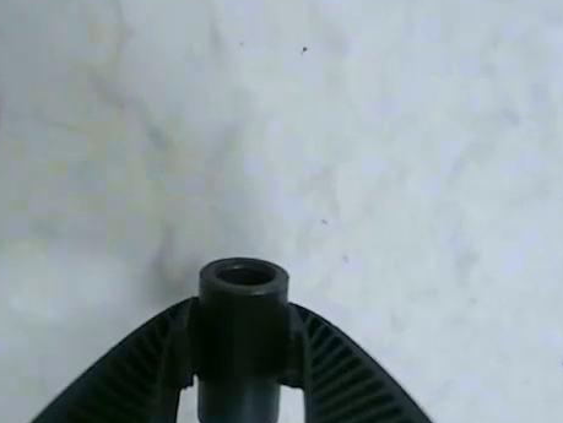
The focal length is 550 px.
[request] Find the distance between the point at (388, 228) and the camera.
[reply] 5.5 inches
[request] How far are the point at (388, 228) and the point at (471, 95) from each other?
[reply] 1.4 inches
[request] how far is the point at (486, 388) from the point at (531, 108) in real life
[reply] 2.9 inches
[request] Find the real distance, not the image one, between the point at (539, 191) and the point at (360, 298).
[reply] 2.0 inches
[request] Does the point at (3, 128) appear deeper in the image than the point at (486, 388)? True or false?
[reply] false
